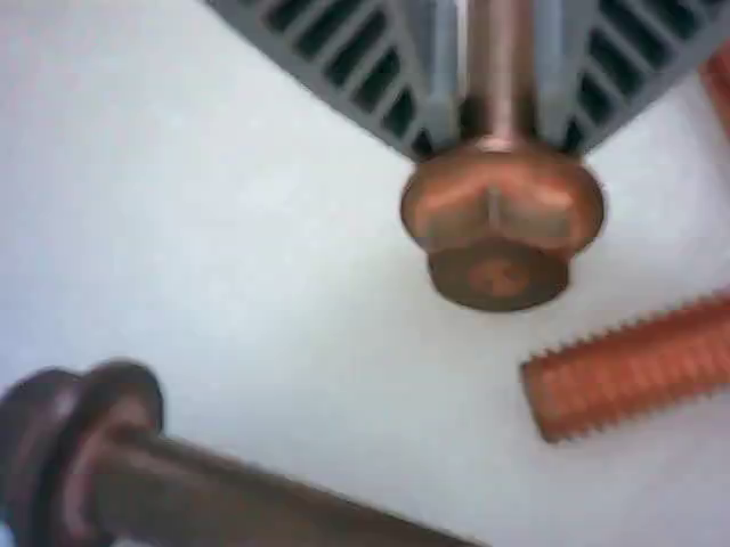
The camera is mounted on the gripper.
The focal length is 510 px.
Roughly how far is the surface at (684, 109) from the surface at (602, 462) in the actual scene? About 9.6 cm apart.
Give an estimate of the distance between the surface at (582, 300) and the surface at (512, 516). roughly 5.1 cm
How far into the scene is the surface at (478, 429), counting from the camera? About 11.5 cm from the camera.
What is the direct line distance between the surface at (472, 341) and the surface at (641, 439)? Best guess: 4.0 cm.
The surface at (684, 109) or the surface at (641, 439): which one is farther away from the camera? It's the surface at (684, 109).
